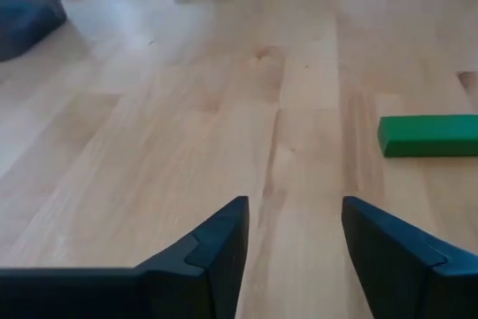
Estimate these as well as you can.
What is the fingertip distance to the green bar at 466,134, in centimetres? roughly 13.0 centimetres
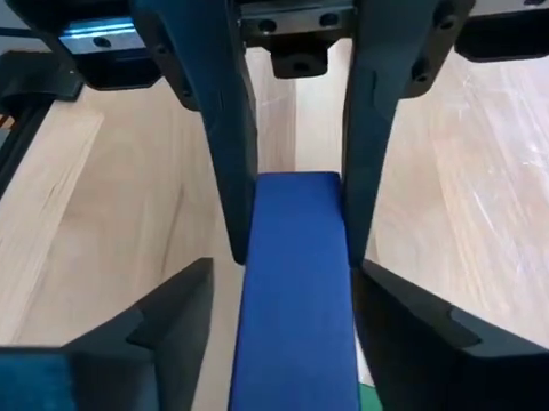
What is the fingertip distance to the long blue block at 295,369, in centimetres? roughly 4.3 centimetres
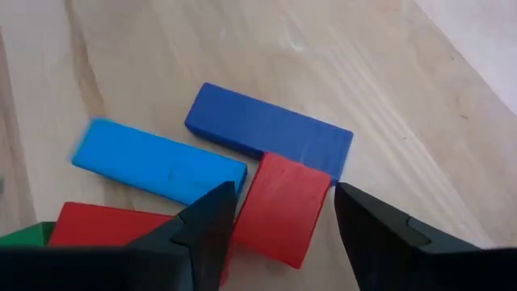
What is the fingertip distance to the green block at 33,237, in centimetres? roughly 10.3 centimetres
